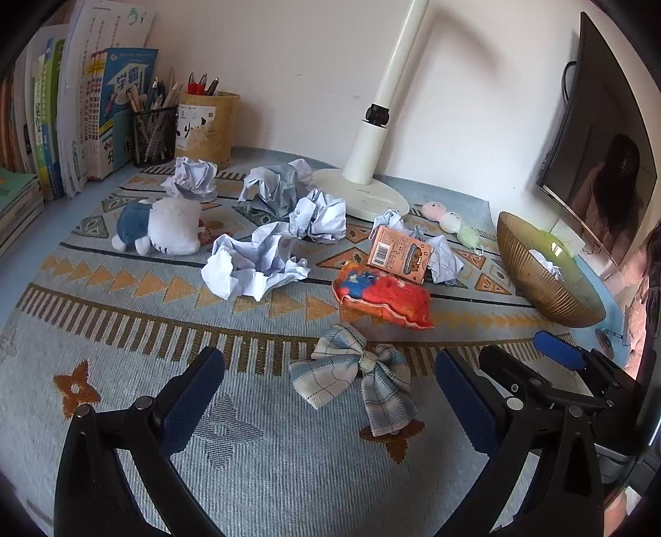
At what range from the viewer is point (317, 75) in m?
0.317

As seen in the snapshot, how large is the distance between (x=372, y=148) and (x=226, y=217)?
235mm

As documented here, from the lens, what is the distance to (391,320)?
179mm

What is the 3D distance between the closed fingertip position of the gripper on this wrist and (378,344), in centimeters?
4.7

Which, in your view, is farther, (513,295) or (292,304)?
(513,295)

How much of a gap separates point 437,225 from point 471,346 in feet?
0.791

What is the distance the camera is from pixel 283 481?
94 millimetres

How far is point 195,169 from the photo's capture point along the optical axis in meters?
0.235

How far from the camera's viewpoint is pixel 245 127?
1.201 feet

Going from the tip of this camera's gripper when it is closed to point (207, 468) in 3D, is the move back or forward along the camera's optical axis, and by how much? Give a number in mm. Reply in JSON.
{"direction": "back", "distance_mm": 43}

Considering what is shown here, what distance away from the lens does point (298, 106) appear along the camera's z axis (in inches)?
13.91

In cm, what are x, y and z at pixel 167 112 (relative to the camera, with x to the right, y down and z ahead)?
(-24.9, -25.4, 27.4)

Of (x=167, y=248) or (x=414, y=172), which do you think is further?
(x=414, y=172)

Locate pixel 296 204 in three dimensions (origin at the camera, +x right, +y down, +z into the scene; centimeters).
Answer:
(-3.2, -7.4, 25.4)

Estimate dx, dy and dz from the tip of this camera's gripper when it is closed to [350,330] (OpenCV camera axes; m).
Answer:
(0.015, 0.001, 0.032)

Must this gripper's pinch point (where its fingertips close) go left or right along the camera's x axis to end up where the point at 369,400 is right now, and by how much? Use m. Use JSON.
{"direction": "right", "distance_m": 0.024}

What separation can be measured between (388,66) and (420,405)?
0.402m

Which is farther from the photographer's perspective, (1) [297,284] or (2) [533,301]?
(2) [533,301]

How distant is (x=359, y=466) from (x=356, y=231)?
0.792ft

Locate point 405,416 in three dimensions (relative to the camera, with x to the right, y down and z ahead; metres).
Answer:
(0.045, 0.080, 0.125)

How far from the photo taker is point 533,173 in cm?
43.4

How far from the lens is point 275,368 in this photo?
0.143 metres

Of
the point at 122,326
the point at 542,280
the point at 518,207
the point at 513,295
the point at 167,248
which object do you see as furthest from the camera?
the point at 518,207

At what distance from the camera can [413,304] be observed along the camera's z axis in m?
0.180

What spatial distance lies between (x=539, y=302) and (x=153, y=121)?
24.54 inches

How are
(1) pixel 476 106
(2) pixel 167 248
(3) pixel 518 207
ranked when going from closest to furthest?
1. (2) pixel 167 248
2. (1) pixel 476 106
3. (3) pixel 518 207

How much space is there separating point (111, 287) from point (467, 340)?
0.996 feet
